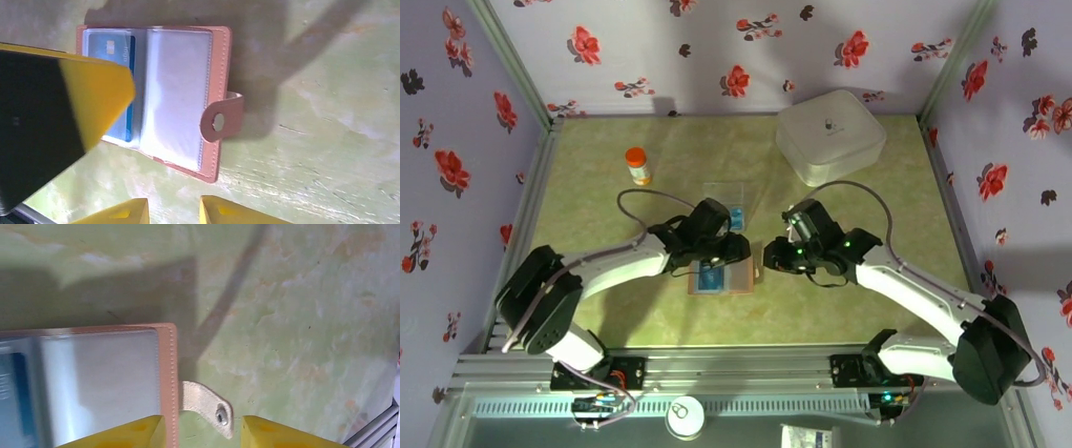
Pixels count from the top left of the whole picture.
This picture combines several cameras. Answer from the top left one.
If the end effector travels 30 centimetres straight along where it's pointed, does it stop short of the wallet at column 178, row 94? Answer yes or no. No
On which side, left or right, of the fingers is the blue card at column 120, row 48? left
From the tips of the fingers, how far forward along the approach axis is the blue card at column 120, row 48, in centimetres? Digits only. 16.2
